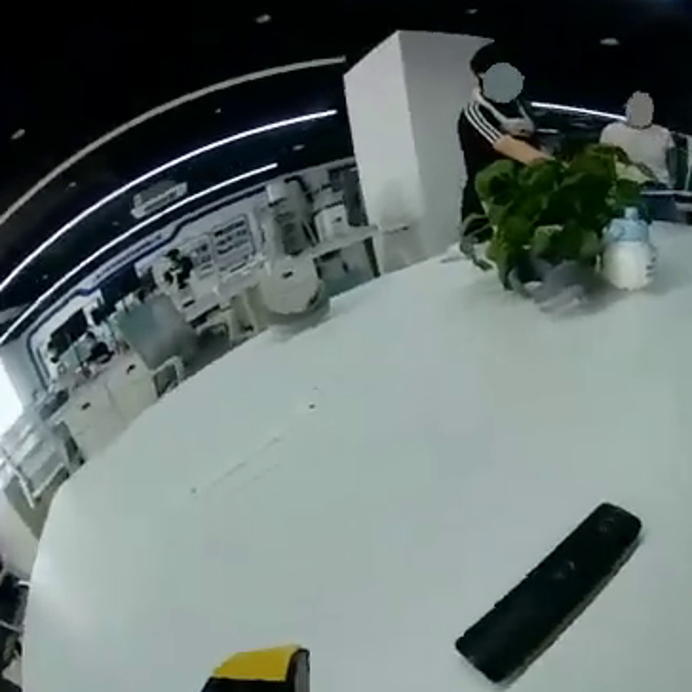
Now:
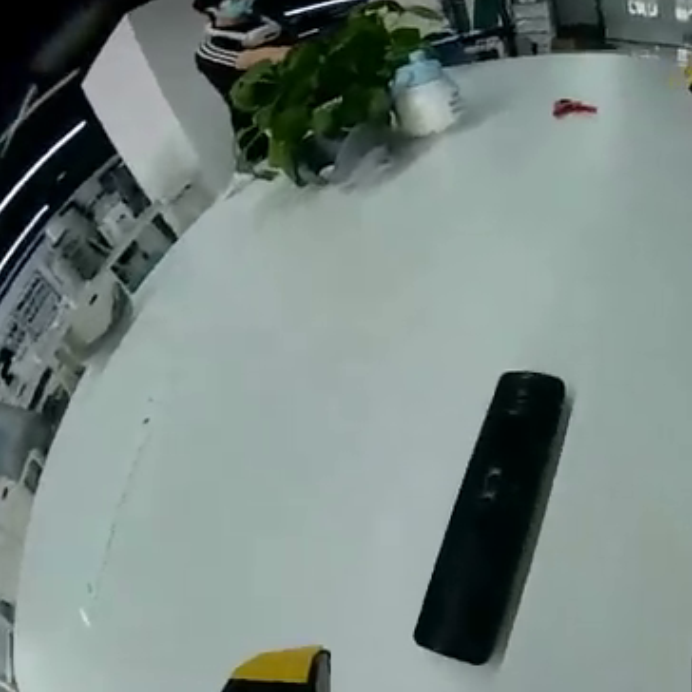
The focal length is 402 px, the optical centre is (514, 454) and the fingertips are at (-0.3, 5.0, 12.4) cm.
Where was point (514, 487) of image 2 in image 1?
[578, 580]
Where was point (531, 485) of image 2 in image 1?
[590, 582]
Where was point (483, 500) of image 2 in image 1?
[555, 577]
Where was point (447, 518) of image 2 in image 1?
[522, 577]
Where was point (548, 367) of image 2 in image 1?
[637, 510]
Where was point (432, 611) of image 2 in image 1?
[484, 629]
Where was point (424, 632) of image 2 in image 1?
[468, 642]
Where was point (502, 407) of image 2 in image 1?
[593, 524]
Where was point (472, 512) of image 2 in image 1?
[542, 580]
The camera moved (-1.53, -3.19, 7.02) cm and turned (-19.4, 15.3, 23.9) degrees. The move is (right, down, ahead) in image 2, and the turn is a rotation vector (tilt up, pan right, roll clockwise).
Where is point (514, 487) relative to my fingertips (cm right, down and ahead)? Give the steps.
Same point in image 1: (578, 580)
Lens distortion: small
Without the rotation = (578, 580) rotated by (19.4, -15.3, -23.9) degrees = (487, 429)
Shift in y = 429 − 487 = -58 px
Pixels from centre = 429 − 454 = -25 px
Depth = (focal length × move down − pixels from centre × move ahead) ÷ shift = (402 × (-3.19) − (-25) × 7.02) ÷ (-58) = (-1282.38 − (-175.5)) ÷ (-58) = -1106.88 ÷ (-58) = 19.1 cm
Right of the camera = (x − centre x) × depth ÷ focal length = (514 − 514) × 19.1 ÷ 402 = 0.0 cm
Down from the camera = (y − centre y) × depth ÷ focal length = (487 − 454) × 19.1 ÷ 402 = 1.6 cm
Offset = (right, down, depth) − fingertips = (0.0, 1.6, 19.1) − (-0.3, 5.0, 12.4) = (0.3, -3.4, 6.7) cm
Between the fingers? no
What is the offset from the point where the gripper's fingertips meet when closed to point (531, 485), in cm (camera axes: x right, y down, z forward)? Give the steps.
Same point in image 1: (590, 582)
Lens distortion: too large to triangulate
Depth by eye ≈ 19.7 cm
Right of the camera = (x − centre x) × depth ÷ focal length = (531 − 514) × 19.7 ÷ 402 = 0.8 cm
Down from the camera = (y − centre y) × depth ÷ focal length = (485 − 454) × 19.7 ÷ 402 = 1.5 cm
Offset = (right, down, depth) − fingertips = (0.8, 1.5, 19.7) − (-0.3, 5.0, 12.4) = (1.1, -3.5, 7.3) cm
Between the fingers? no
